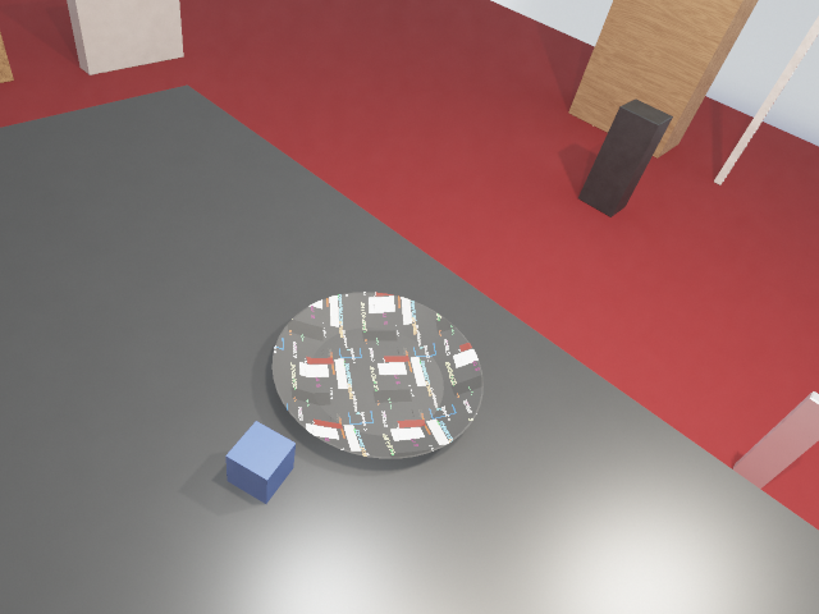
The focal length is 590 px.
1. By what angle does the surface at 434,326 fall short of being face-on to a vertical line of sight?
29 degrees
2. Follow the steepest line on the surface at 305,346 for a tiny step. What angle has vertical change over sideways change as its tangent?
28 degrees
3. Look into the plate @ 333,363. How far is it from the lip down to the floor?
26 mm
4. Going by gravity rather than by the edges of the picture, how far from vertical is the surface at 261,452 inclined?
90 degrees
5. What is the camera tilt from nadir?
47 degrees
